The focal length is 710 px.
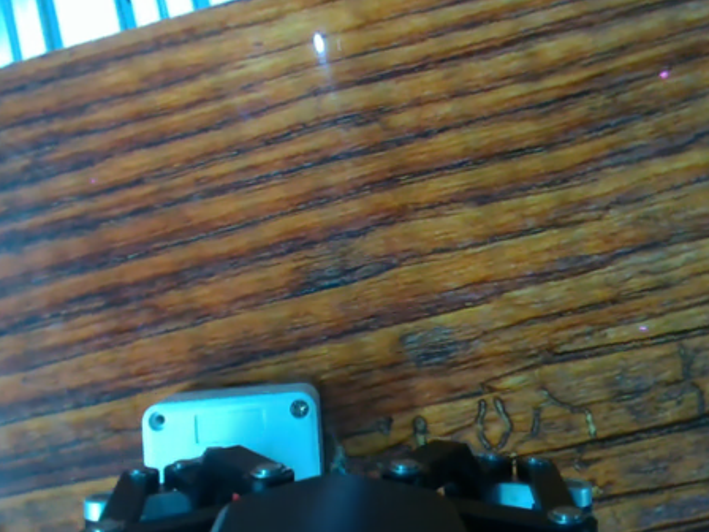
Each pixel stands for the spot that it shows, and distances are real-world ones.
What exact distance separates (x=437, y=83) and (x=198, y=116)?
0.125 m

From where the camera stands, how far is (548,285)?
1.193 feet

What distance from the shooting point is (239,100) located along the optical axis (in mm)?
367

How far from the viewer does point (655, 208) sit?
1.201ft

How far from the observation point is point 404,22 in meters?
0.370

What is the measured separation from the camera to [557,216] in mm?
365

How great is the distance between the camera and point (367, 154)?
1.202ft

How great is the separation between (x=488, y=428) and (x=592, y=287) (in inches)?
3.49

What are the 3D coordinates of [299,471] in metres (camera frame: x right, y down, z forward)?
(-0.022, 0.083, 0.290)

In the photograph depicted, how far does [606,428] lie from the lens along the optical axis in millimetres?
360

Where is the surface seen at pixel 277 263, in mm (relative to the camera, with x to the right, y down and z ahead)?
(-39, -1, 363)

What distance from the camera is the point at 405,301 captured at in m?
0.363

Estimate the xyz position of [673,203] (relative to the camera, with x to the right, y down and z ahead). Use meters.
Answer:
(0.162, -0.032, 0.366)

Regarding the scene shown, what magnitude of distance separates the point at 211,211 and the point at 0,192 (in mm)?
107

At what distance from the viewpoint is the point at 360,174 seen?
36.6 cm

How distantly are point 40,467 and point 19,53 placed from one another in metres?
0.211

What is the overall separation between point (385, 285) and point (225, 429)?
0.375 ft

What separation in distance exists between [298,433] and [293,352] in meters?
0.075
